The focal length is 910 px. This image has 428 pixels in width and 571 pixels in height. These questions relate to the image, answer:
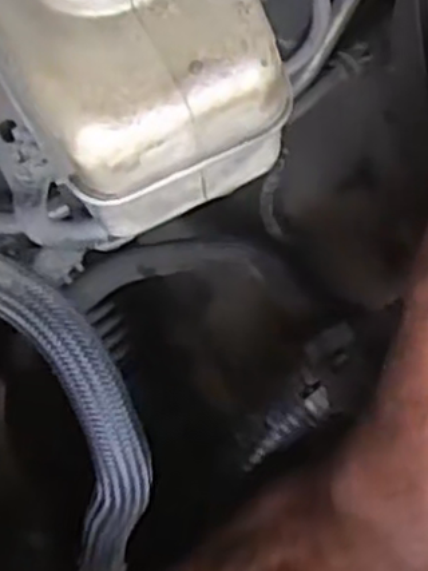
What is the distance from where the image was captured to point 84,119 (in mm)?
200

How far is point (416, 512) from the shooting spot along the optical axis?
0.997ft

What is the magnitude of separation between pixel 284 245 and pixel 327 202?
1.92 inches

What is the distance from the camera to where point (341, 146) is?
45.3 cm

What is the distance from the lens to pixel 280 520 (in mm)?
354

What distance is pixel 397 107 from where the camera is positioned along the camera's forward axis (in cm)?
37.6

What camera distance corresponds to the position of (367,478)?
32.2 cm

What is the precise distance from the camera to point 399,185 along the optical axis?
426mm

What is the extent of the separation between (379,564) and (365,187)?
0.189m

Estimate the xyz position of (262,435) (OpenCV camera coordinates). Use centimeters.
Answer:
(2.1, 6.1, 38.2)

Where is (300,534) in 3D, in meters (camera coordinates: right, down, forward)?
(0.032, 0.090, 0.343)

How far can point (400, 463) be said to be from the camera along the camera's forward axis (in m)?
0.299

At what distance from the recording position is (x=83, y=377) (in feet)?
0.848

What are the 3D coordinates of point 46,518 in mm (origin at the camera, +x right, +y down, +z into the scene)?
(-78, 107, 448)
